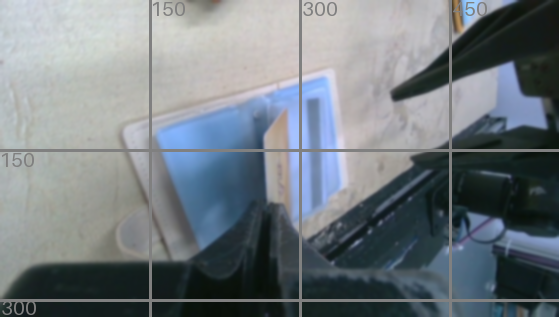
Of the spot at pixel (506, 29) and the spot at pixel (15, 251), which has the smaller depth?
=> The spot at pixel (15, 251)
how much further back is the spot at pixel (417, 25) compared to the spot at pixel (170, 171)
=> ~6.8in
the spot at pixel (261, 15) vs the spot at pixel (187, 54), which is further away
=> The spot at pixel (261, 15)
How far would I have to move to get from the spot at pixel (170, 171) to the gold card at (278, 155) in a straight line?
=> ~2.2in
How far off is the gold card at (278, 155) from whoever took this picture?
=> ~6.0in
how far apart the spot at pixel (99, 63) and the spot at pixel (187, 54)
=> ~1.7in
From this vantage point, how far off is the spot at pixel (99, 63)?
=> ~5.0in
